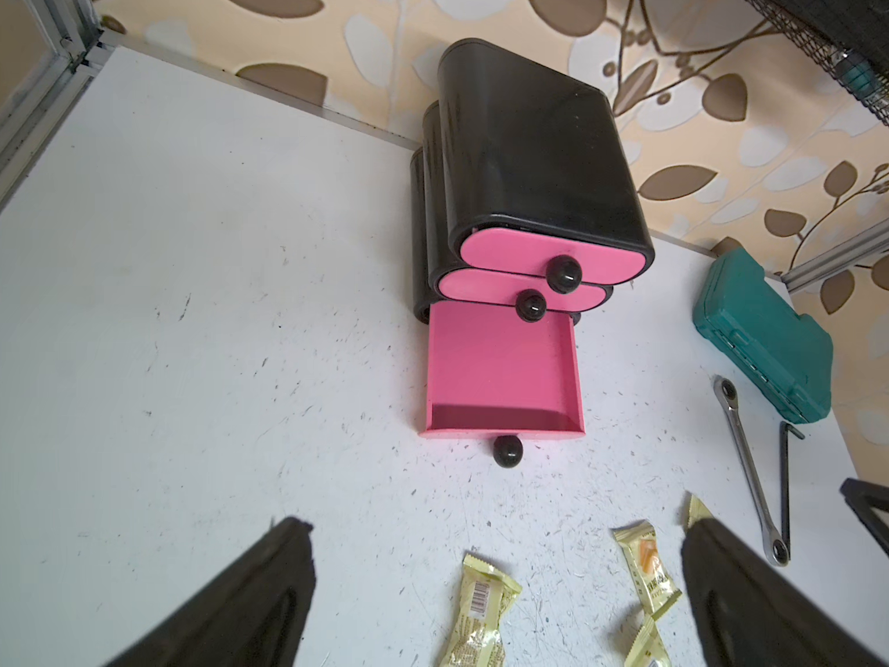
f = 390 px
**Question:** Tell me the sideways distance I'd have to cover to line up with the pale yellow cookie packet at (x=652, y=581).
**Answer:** Maybe 159 mm right.

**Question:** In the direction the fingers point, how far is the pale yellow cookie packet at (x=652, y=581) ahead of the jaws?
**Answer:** The pale yellow cookie packet at (x=652, y=581): 187 mm.

